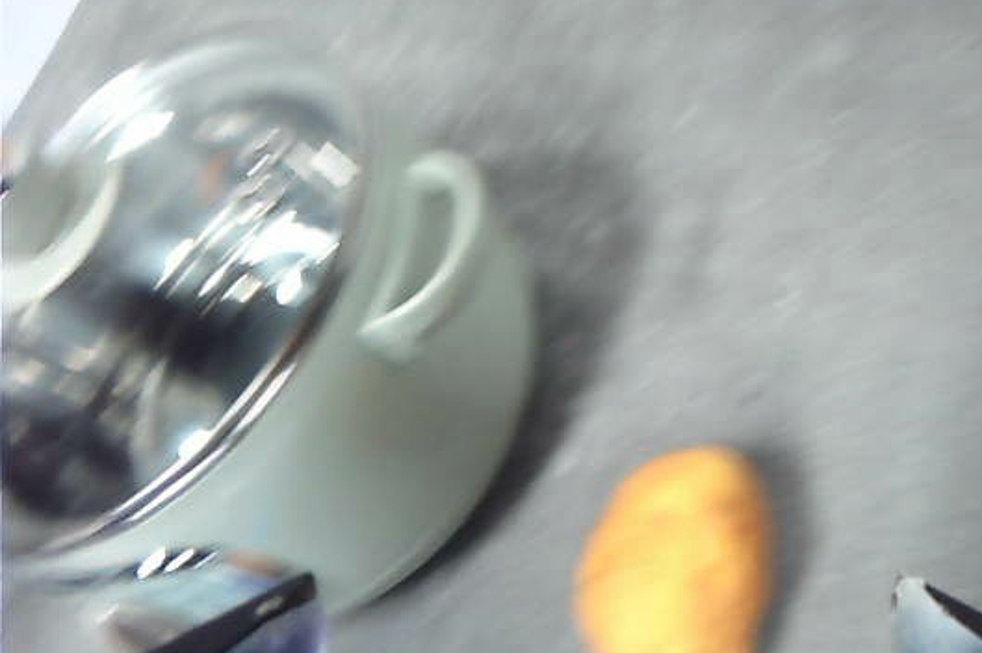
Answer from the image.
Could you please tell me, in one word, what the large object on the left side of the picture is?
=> Pot
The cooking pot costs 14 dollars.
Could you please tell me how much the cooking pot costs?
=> 14 dollars
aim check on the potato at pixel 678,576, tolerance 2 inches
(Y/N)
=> N.
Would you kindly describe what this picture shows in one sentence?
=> A slightly blurry close-up shows a pale green pot with a clear, shiny lid on a grey surface, next to an orange-yellow, potato-like object, with gripper tips visible along the bottom edge.
